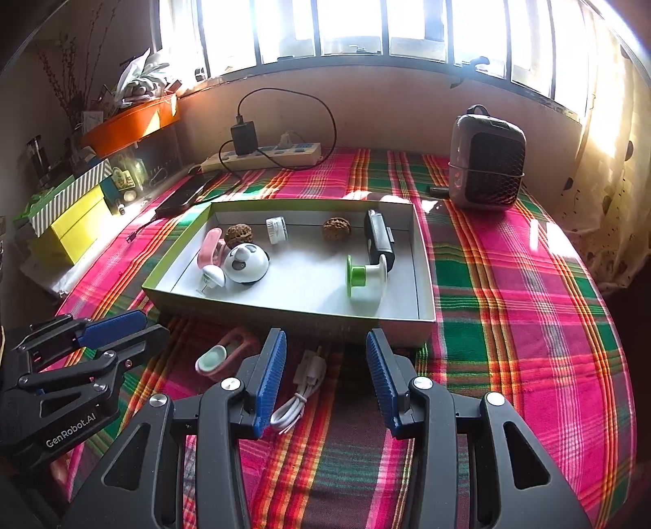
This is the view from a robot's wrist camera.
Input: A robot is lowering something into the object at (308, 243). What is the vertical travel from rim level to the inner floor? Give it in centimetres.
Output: 3.4
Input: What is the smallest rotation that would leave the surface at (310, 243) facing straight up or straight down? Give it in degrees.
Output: 1
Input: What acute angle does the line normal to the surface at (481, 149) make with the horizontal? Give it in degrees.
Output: 9
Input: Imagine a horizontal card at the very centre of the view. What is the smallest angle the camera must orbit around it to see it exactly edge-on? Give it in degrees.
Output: 43
